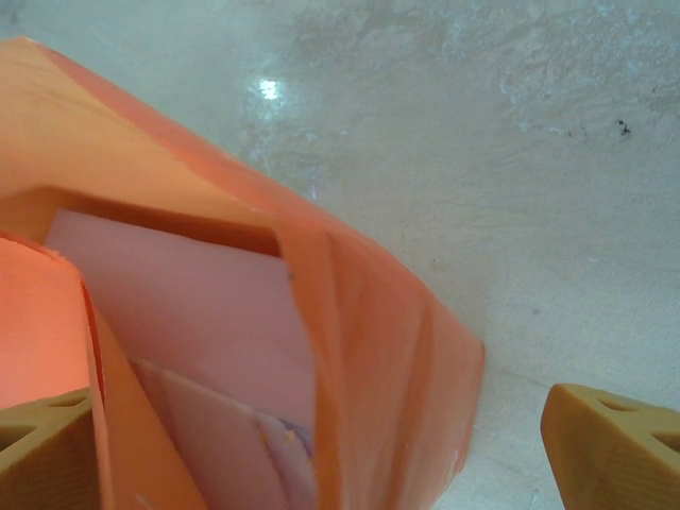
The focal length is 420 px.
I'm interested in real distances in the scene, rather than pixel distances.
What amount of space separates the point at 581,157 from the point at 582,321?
0.09 metres

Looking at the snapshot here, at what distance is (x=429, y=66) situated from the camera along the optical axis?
27.2 centimetres

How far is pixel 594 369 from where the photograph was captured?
0.662 ft

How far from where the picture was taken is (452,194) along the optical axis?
249 mm

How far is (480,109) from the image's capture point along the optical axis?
252 millimetres

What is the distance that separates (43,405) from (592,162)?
9.86 inches

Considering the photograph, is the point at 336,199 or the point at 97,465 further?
the point at 336,199

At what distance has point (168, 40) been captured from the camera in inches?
15.39

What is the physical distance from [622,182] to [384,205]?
128 mm

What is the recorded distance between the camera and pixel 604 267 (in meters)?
0.21

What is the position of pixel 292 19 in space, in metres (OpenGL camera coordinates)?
(-0.036, 0.185, -0.331)

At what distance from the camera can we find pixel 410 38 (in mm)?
282

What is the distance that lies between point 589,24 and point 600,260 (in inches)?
5.37

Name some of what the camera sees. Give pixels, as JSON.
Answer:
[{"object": "pink gift box", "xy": [197, 320]}]

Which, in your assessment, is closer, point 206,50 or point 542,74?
point 542,74

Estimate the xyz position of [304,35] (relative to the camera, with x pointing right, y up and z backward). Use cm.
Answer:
(-2.6, 16.8, -32.2)

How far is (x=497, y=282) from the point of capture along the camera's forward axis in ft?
0.75
